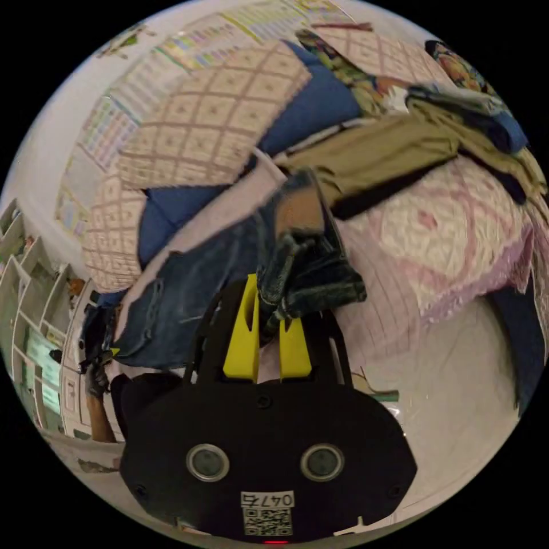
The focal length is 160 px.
**Question:** Please report the distance between the lens and pixel (186, 180). Give it in centimeters.
**Answer:** 67.7

**Question:** How far off is pixel (181, 171) from whoever took this picture? Give it in centimeters.
**Answer:** 64.6

**Question:** please estimate depth for pixel (146, 271)
Give it in centimeters.
**Answer:** 94.8

**Question:** Compute the depth of pixel (202, 267) in camera coordinates. Give it in centimeters.
**Answer:** 44.1

**Question:** What depth would a depth sensor at the camera report for pixel (219, 255)? Give it in centimeters.
**Answer:** 41.3

**Question:** Give me the depth of pixel (200, 152). Give it in centimeters.
**Answer:** 59.9

**Question:** distance camera pixel (389, 217)
Give it in centimeters.
**Answer:** 24.1

